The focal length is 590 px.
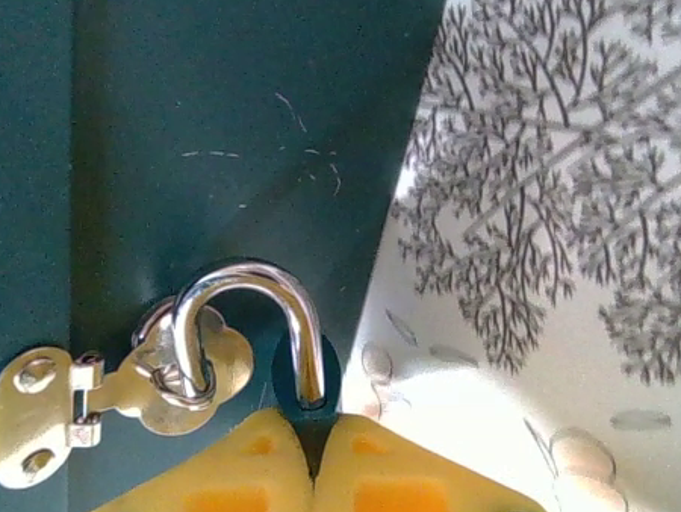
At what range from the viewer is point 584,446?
9.1cm

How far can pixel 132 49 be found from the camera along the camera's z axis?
0.064 metres

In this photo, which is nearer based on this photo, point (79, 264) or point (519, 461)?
point (79, 264)

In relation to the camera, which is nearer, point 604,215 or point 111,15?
point 111,15

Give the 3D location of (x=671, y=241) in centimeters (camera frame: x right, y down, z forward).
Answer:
(4.2, -0.2, 7.7)

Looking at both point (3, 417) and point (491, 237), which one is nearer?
point (3, 417)

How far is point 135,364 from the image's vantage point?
83 mm

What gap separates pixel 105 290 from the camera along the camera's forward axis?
0.078 meters

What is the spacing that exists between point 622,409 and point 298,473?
4.6 centimetres

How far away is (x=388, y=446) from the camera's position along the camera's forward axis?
81 millimetres

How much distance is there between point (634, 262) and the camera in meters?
0.080

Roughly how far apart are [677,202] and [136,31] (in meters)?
0.068

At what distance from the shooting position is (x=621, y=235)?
3.19 inches

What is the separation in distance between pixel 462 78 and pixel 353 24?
0.021 metres

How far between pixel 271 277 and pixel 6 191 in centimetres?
3.5

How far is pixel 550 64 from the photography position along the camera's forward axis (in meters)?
0.083

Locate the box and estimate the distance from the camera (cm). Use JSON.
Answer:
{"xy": [242, 58], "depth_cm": 7.4}

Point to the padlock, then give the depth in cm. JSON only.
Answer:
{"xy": [298, 330], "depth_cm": 8.7}

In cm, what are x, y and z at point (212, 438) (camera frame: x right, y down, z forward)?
(-2.3, 3.2, 10.6)
